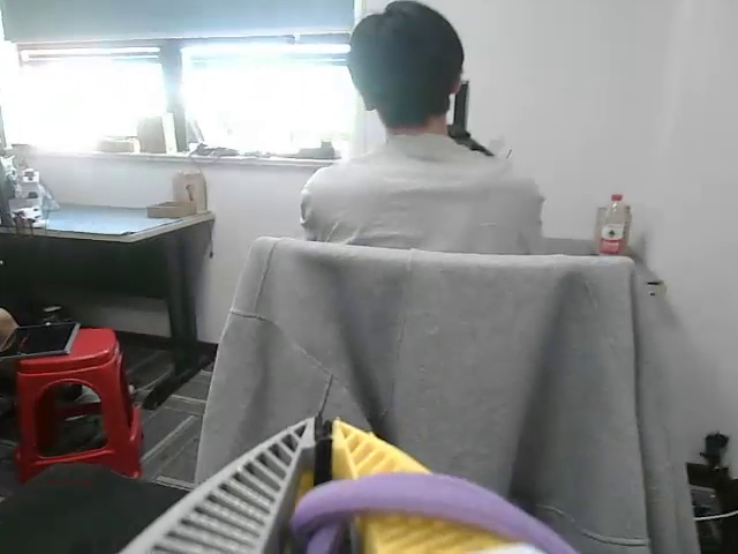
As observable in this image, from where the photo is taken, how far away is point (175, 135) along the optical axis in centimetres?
235.7

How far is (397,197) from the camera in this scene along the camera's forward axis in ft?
2.177

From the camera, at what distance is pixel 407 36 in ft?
2.310

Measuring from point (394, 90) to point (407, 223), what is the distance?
0.202 m

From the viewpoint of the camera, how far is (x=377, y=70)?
727 mm

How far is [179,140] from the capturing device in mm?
2357

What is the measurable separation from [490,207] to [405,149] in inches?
5.74

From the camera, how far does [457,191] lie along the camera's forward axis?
0.661 metres

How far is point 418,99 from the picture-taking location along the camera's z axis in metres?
0.730

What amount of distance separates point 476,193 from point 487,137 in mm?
1221

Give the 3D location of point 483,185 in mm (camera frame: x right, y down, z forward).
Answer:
(162, -109, 666)

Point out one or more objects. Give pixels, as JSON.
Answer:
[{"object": "lilac cord", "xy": [420, 498]}]

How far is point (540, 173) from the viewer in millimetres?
1780

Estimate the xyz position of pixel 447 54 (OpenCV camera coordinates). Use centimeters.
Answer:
(12.6, -29.6, 72.1)
